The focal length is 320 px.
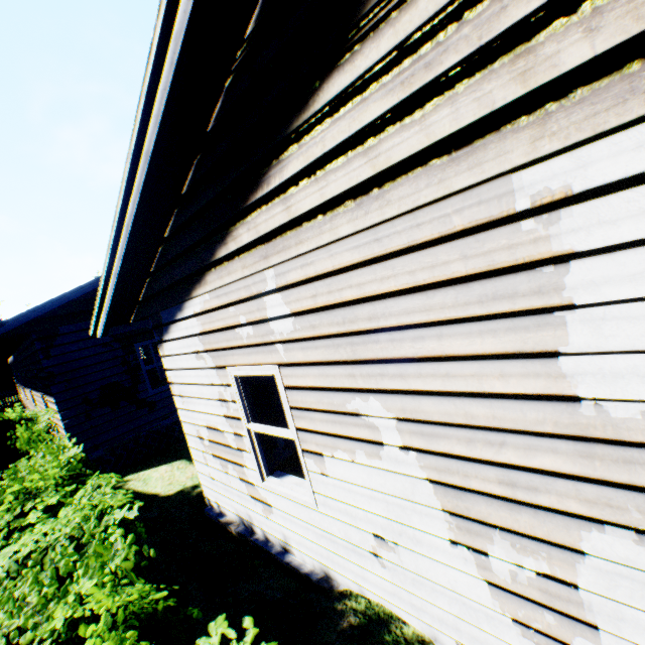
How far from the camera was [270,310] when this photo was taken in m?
3.13

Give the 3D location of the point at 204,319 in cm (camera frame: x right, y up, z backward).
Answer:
(-150, 3, -409)

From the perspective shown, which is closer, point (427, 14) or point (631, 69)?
point (631, 69)

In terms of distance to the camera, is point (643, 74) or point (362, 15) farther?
point (362, 15)

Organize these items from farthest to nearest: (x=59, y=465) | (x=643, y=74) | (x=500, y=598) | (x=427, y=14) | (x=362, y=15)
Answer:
(x=59, y=465), (x=500, y=598), (x=362, y=15), (x=427, y=14), (x=643, y=74)

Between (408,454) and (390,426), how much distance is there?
23 cm

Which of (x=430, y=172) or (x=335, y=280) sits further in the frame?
(x=335, y=280)

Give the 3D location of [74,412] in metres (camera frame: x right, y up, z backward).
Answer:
(-6.42, -2.33, -8.34)

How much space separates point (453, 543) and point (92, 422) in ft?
31.1

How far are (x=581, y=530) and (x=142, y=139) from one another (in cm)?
423

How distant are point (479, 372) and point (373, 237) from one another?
1087 mm

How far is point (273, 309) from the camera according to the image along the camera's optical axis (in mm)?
3096

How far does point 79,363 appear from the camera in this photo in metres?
8.52

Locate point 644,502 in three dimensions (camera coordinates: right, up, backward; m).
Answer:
(1.55, -0.87, -1.55)

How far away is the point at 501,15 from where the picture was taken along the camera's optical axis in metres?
1.47

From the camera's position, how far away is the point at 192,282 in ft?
13.3

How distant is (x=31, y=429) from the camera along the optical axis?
4539 mm

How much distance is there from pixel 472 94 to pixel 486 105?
10cm

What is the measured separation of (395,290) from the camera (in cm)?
217

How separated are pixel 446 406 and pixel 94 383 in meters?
9.65

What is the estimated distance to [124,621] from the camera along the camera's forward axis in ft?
5.84

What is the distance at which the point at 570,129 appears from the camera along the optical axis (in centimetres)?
141

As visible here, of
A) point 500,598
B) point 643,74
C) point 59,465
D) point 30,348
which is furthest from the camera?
point 30,348
